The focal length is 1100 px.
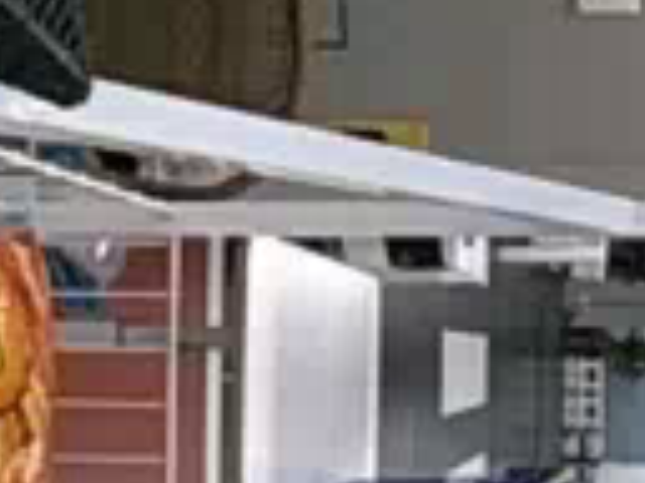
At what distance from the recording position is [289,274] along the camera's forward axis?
1.420 metres

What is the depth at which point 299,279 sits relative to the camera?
145.8cm

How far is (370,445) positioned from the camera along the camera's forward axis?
1698 millimetres

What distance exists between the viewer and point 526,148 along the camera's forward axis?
2.191m

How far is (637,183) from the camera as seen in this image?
2.184 metres

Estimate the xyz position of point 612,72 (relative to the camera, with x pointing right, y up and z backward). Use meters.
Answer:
(0.580, 0.337, -2.150)

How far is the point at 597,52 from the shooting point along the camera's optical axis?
216.3 centimetres

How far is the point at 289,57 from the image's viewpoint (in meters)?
1.659

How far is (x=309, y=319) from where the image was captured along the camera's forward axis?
1.491m

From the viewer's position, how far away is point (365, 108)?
230.6 cm
